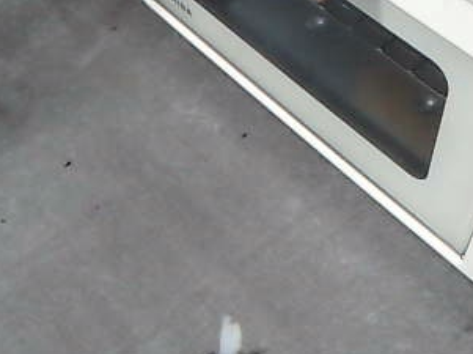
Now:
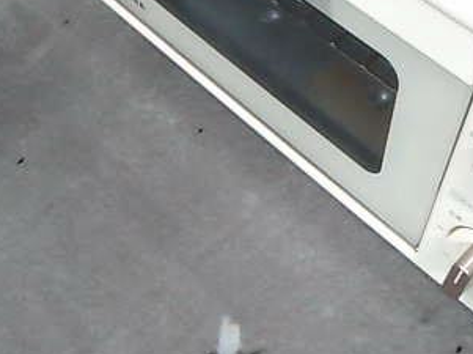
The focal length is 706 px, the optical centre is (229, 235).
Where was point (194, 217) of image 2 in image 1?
[237, 221]
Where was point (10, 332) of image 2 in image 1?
[55, 331]
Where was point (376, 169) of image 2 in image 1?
[422, 175]
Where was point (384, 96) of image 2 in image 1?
[431, 102]
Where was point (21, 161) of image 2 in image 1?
[69, 164]
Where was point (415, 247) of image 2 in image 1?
[461, 255]
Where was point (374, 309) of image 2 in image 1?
[418, 316]
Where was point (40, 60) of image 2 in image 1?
[88, 65]
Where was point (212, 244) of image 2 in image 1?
[255, 248]
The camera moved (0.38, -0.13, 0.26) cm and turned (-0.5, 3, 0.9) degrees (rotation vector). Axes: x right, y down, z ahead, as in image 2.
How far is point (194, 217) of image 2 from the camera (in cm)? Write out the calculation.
Same point in image 1: (237, 221)
Lens distortion: small
Corrected for the turn = (237, 221) rotated by (0.5, -3, -0.9) degrees = (200, 215)
Disparity in x = 200 - 194 = 6 px, too small to triangulate
Estimated depth: about 44.4 cm
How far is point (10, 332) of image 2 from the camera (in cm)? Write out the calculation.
Same point in image 1: (55, 331)
Lens distortion: small
Corrected for the turn = (55, 331) rotated by (0.5, -3, -0.9) degrees = (17, 329)
Disparity in x = 17 - 10 = 7 px, too small to triangulate
Estimated depth: about 41.6 cm
